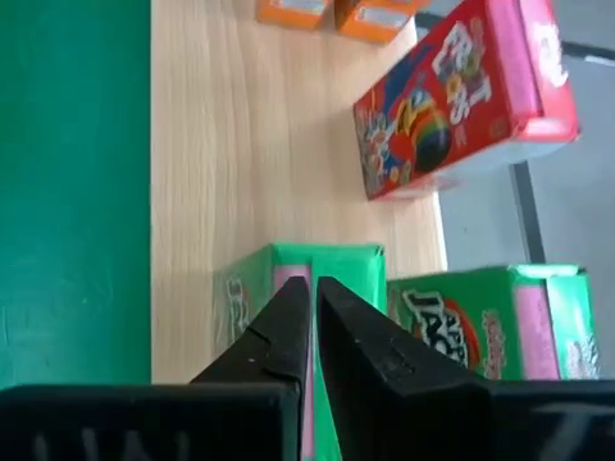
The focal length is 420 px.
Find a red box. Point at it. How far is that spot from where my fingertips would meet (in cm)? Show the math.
Where the fingertips would meet: at (321, 298), depth ≈ 10.9 cm
Red box: at (467, 110), depth ≈ 19.6 cm
Ahead = object depth − fingertip depth = 19.6 − 10.9 = 8.7 cm
Right of the fingertips ≈ 7.7 cm
Down from the fingertips ≈ -7.4 cm
Total distance = √(ahead² + right² + down²) = √(8.7² + 7.7² + (-7.4)²) = 13.8 cm
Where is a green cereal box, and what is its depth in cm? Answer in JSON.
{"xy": [504, 318], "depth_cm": 16.3}
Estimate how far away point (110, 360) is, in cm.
25.8
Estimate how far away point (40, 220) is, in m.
0.260
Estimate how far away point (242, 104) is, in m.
0.268
